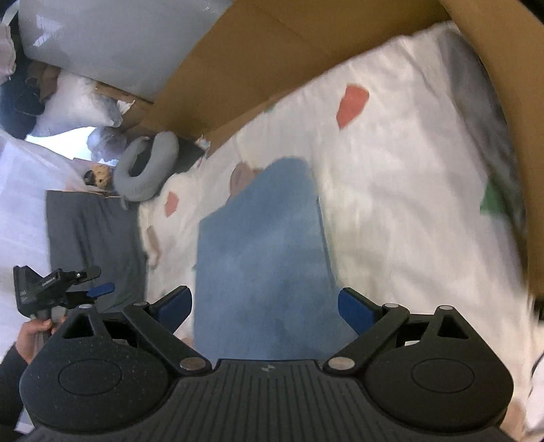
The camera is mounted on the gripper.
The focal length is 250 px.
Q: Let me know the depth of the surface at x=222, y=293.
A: 34.9 cm
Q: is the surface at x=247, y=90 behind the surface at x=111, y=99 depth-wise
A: no
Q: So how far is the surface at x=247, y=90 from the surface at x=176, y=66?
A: 20.9 cm
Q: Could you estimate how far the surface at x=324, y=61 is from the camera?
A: 36.9 cm
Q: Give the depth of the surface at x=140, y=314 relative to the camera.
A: 8.0 cm
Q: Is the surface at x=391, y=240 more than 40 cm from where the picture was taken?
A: no
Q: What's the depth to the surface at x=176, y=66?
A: 51.5 cm
